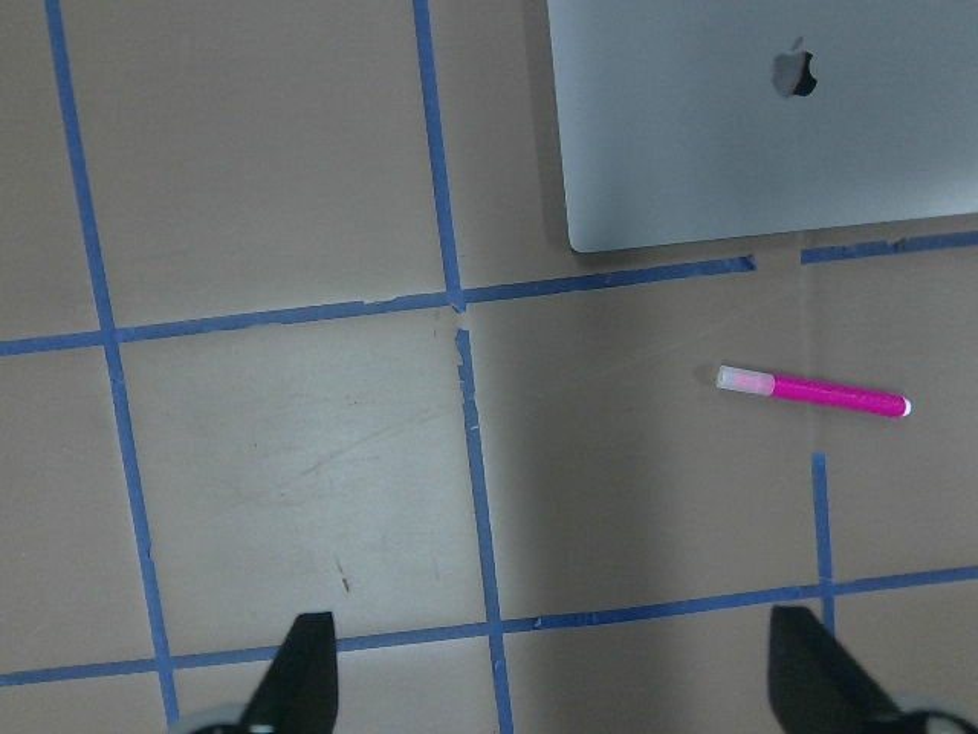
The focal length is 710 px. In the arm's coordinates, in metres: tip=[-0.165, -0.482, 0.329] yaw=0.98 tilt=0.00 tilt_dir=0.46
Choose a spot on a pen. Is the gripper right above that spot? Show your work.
Pen: at (813, 392)
Going straight down, the gripper lands at: (509, 399)
Error right in the image ≈ 0.208 m
Error up in the image ≈ 0.004 m
Image right, in the arm's axes = (cos(yaw), sin(yaw)) = (cos(0.98), sin(0.98)) = (0.557, 0.830)
Image up, in the arm's axes = (-sin(yaw), cos(yaw)) = (-0.830, 0.557)
Move = error right × image right + error up × image up = 0.208 × (0.557, 0.830) + 0.004 × (-0.830, 0.557) = (0.113, 0.175) m
New position = tip + move = (-0.165, -0.482) + (0.113, 0.175) = (-0.052, -0.307) m
Distance to move = √(0.113² + 0.175²) = 0.208 m
Lined up (within 0.02 m)? 0.208 ≥ 0.02, so no
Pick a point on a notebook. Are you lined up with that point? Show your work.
Notebook: at (764, 107)
Going straight down, the gripper lands at: (509, 399)
Error right in the image ≈ 0.169 m
Error up in the image ≈ 0.193 m
Image right, in the arm's axes = (cos(yaw), sin(yaw)) = (cos(0.98), sin(0.98)) = (0.557, 0.830)
Image up, in the arm's axes = (-sin(yaw), cos(yaw)) = (-0.830, 0.557)
Move = error right × image right + error up × image up = 0.169 × (0.557, 0.830) + 0.193 × (-0.830, 0.557) = (-0.066, 0.248) m
New position = tip + move = (-0.165, -0.482) + (-0.066, 0.248) = (-0.231, -0.234) m
Distance to move = √((-0.066)² + 0.248²) = 0.257 m
Lined up (within 0.02 m)? 0.257 ≥ 0.02, so no
